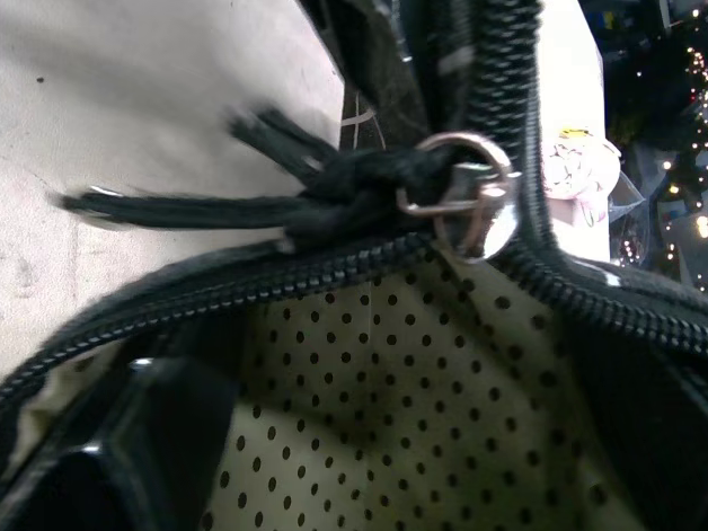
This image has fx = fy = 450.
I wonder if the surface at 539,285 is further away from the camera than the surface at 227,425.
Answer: No
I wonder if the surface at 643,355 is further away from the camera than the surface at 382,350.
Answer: No
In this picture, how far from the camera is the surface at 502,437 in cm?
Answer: About 8.6 cm
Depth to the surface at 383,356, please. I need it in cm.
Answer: About 10.2 cm
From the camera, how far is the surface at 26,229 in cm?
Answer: About 10.5 cm
